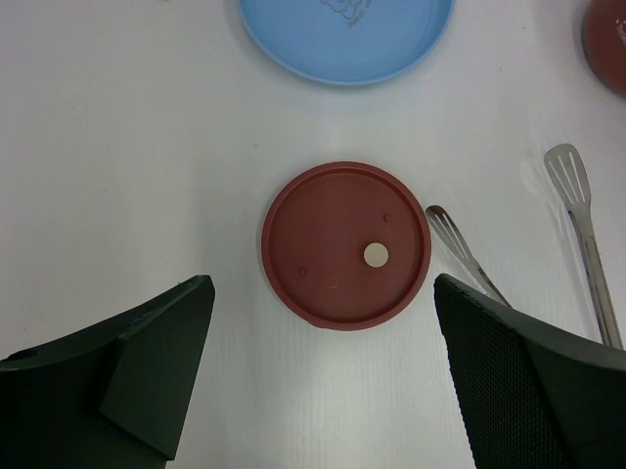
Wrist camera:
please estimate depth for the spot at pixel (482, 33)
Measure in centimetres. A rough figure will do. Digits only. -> 36
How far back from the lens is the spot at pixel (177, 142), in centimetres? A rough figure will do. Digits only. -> 34
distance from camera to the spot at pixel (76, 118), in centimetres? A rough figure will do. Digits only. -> 34
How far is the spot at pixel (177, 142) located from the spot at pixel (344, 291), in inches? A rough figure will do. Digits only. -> 8
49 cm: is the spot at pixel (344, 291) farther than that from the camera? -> no
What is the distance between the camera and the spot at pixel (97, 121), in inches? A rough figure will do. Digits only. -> 13
